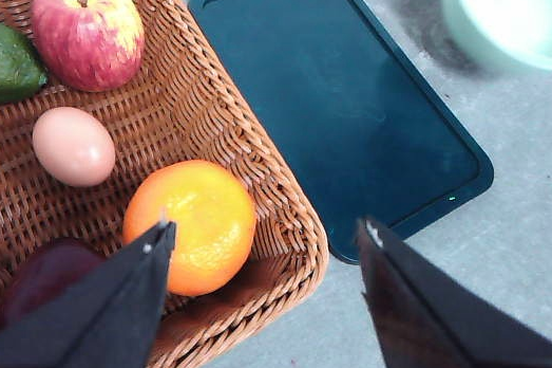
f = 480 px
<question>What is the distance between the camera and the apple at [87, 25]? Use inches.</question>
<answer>11.9 in</answer>
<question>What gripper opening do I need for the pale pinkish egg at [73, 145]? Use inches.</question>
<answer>2.2 in</answer>
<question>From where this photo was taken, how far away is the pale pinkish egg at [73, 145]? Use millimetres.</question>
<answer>292 mm</answer>
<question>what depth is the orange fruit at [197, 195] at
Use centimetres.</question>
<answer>27.1 cm</answer>
